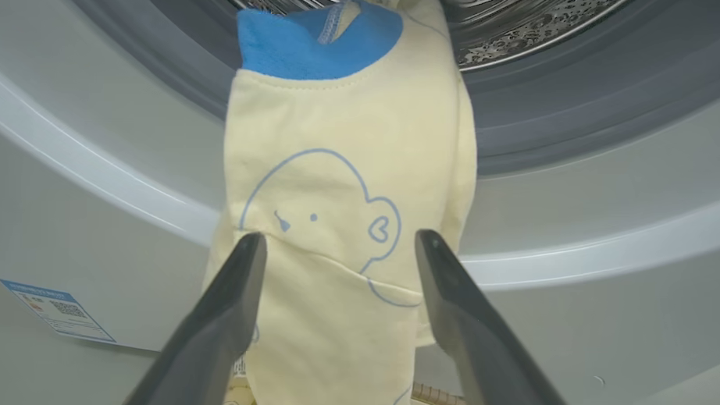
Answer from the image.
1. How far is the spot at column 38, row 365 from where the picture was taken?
34.3 centimetres
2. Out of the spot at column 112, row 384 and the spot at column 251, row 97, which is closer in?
the spot at column 251, row 97
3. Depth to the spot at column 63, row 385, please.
33.5 centimetres
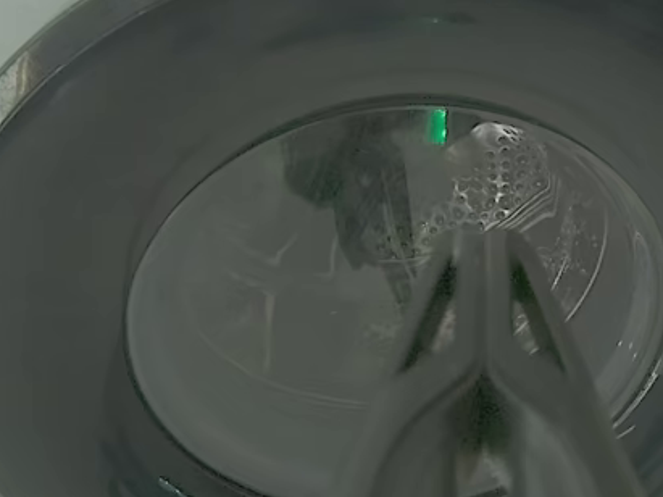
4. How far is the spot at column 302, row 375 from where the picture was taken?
45.6 centimetres
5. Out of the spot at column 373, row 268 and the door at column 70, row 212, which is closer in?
the door at column 70, row 212
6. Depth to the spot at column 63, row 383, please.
36.8 centimetres
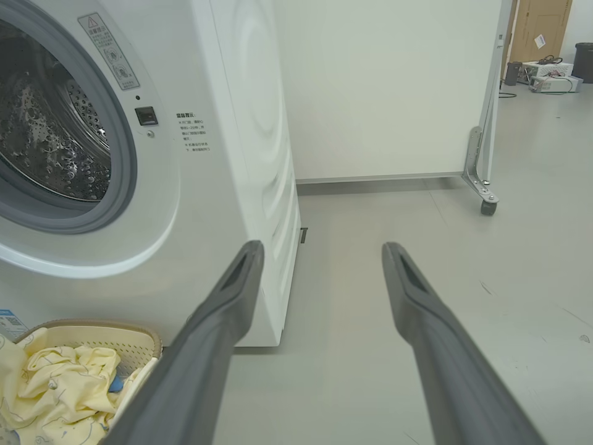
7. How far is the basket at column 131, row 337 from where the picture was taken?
47.9 centimetres
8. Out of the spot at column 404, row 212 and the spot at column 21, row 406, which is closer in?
the spot at column 21, row 406
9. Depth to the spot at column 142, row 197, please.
39.5 centimetres
